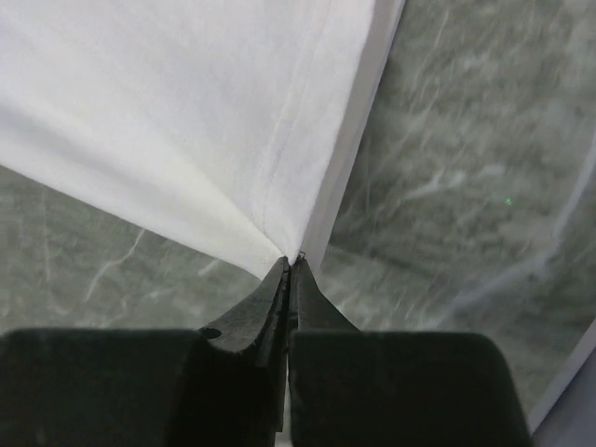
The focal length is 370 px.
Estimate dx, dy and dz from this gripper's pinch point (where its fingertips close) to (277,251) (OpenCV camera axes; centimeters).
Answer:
(-0.9, -0.3, 3.9)

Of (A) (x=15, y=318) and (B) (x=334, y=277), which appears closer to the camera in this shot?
(B) (x=334, y=277)

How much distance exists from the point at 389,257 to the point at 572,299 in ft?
0.27

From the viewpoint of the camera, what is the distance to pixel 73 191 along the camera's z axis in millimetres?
228

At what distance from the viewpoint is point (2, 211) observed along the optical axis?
0.838ft

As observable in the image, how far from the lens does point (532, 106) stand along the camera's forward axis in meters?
0.14

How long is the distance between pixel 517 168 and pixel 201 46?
0.504ft

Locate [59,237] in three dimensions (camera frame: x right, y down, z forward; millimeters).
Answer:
(-167, 11, 245)

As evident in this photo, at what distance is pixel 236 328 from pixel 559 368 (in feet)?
0.56

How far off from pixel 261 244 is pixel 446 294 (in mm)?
96

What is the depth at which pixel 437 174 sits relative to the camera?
0.531 ft

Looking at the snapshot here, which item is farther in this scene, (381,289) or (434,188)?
(381,289)

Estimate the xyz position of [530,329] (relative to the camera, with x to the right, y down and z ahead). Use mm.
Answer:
(105, 50, 169)

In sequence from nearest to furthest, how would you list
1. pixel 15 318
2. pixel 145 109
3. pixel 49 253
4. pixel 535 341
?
1. pixel 535 341
2. pixel 145 109
3. pixel 49 253
4. pixel 15 318

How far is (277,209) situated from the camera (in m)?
0.18

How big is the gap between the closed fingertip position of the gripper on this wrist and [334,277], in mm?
49

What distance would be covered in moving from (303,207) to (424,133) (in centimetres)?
6.4

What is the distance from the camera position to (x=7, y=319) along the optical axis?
0.29 metres

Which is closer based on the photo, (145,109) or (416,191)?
(416,191)

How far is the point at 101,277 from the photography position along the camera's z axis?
0.24 metres

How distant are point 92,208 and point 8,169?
70 mm

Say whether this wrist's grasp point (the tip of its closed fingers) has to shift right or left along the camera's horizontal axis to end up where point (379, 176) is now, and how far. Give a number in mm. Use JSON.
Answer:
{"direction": "right", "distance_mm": 40}

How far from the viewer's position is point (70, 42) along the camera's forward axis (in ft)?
0.64

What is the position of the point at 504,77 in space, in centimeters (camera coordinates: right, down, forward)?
(7.9, -5.7, 14.4)

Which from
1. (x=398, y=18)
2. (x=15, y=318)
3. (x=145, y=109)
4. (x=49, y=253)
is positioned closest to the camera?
(x=398, y=18)

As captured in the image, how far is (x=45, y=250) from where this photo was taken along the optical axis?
25.3cm

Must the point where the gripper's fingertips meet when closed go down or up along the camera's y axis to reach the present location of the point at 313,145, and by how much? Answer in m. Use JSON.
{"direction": "up", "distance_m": 0.054}
